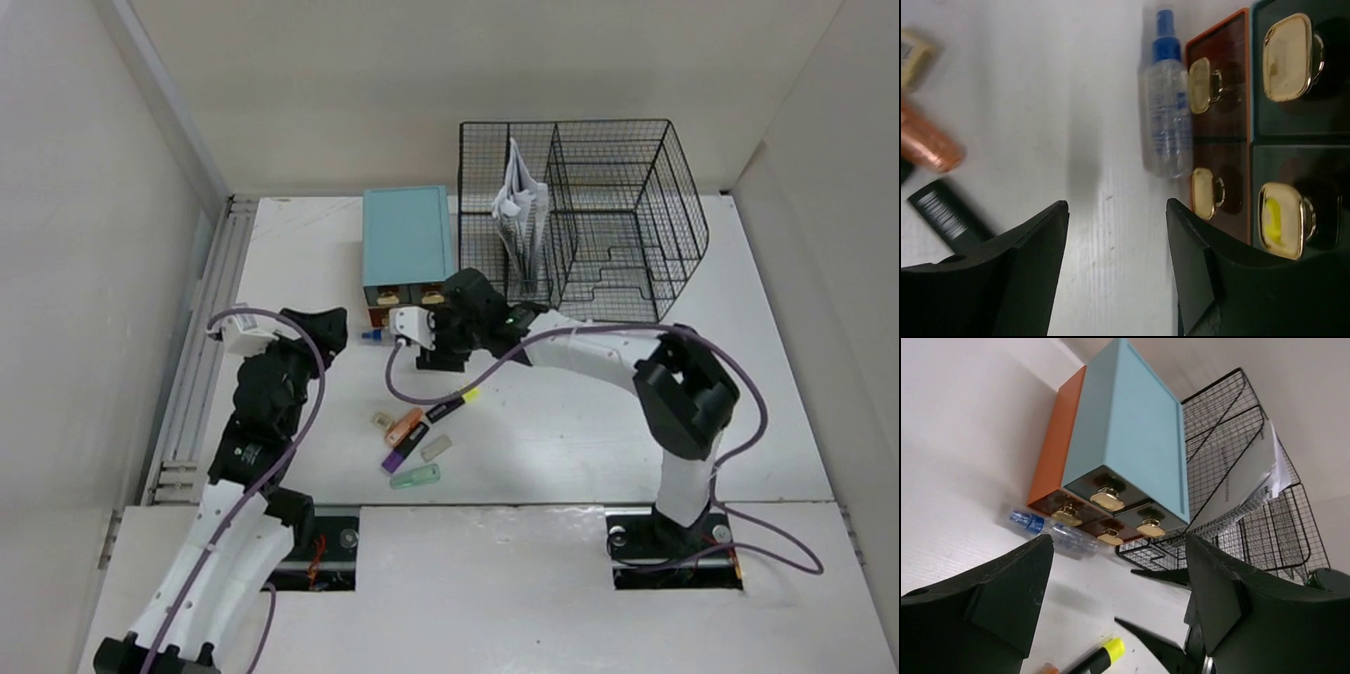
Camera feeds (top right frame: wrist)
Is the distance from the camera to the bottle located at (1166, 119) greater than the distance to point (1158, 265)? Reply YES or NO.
NO

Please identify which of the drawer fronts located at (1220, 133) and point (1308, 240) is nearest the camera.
point (1308, 240)

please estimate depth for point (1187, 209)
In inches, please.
about 5in

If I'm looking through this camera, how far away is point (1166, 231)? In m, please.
about 0.25m

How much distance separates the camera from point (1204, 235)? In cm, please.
about 9cm

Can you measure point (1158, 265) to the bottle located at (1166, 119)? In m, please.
about 0.13m

